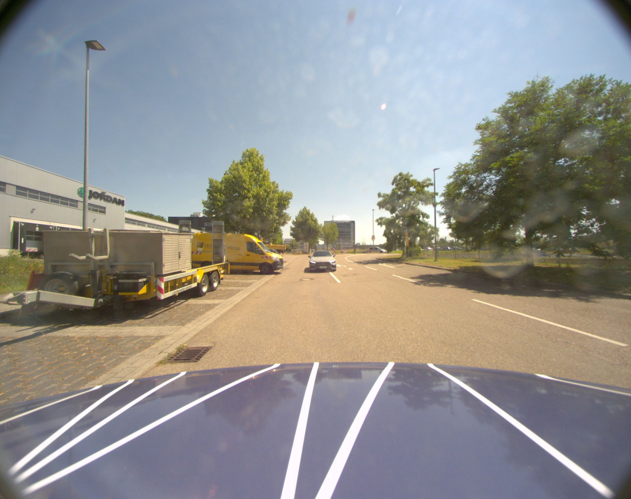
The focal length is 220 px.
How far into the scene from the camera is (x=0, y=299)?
21.7ft

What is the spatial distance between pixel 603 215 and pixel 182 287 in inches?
537

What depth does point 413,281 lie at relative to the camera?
10.5m

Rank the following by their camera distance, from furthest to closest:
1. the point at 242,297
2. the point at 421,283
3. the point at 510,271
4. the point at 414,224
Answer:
the point at 414,224 > the point at 510,271 > the point at 421,283 > the point at 242,297

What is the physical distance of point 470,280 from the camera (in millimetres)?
9978

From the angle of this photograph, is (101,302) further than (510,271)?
No

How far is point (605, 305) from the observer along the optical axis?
5.58 m

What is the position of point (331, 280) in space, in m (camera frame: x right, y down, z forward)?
(0.75, 1.50, 11.54)

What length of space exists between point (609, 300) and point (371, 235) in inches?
1414

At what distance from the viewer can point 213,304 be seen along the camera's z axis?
22.9ft

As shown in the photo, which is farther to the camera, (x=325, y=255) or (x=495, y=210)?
(x=325, y=255)

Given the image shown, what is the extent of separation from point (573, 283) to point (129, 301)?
13241 mm

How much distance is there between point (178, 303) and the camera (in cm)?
698

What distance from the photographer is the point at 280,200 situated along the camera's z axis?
57.0 feet

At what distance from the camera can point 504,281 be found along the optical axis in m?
9.10

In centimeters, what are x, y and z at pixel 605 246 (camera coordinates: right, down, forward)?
(1174, -20, 900)

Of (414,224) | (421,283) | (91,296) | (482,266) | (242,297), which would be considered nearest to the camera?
(91,296)

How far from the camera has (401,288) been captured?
881cm

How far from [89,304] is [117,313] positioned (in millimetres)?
573

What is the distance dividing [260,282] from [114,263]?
6.82 metres

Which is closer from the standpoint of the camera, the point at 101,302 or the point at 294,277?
the point at 101,302

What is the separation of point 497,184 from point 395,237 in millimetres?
13518

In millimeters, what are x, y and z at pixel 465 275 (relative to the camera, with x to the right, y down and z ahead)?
(7579, 1204, 11258)
